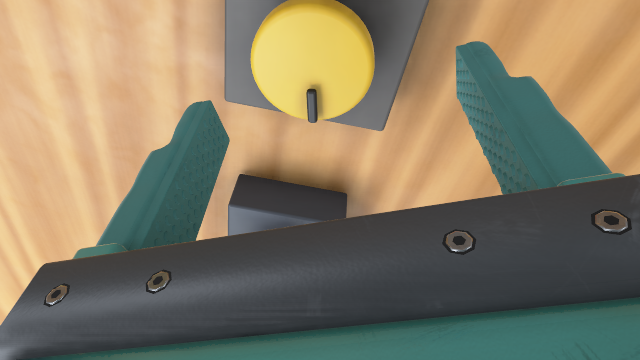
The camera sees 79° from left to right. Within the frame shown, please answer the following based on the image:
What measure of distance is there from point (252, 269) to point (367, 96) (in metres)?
0.224

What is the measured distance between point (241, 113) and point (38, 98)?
0.597 ft

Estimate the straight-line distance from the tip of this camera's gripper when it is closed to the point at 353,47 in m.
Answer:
0.071

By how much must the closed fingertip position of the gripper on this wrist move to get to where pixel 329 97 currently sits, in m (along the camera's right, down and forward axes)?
(0.001, -0.017, 0.080)

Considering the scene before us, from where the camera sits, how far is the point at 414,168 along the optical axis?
0.364 metres

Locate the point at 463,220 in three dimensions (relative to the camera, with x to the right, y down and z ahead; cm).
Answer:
(2.3, 0.6, 6.2)

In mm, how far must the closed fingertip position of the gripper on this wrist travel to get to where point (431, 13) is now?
162

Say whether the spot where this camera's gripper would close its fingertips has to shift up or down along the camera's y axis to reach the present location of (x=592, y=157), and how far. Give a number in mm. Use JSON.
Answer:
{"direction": "down", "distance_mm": 27}

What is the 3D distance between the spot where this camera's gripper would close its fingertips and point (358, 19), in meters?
0.080

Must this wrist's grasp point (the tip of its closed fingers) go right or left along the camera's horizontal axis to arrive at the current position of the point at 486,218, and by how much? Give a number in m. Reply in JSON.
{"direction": "right", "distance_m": 0.021}

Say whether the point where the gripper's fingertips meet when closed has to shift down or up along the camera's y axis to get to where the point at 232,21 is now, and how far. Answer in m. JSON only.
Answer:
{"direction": "up", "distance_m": 0.067}

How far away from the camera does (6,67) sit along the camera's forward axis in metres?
0.328

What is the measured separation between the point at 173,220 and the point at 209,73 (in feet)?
0.755

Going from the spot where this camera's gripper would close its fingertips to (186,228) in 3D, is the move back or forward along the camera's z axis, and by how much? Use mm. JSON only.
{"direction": "back", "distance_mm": 31}

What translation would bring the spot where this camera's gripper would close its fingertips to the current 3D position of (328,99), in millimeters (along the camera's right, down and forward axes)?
(0, -16, 81)

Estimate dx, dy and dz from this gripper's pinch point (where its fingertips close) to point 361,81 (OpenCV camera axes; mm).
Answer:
(19, -24, 71)

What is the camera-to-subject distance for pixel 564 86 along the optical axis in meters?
0.297

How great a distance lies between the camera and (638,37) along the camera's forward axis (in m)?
0.268

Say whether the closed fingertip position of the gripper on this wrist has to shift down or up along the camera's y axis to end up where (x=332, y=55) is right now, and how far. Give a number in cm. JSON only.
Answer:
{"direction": "up", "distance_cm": 3.6}

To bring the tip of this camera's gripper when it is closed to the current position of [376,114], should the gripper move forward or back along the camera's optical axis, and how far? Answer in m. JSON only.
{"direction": "forward", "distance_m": 0.132}
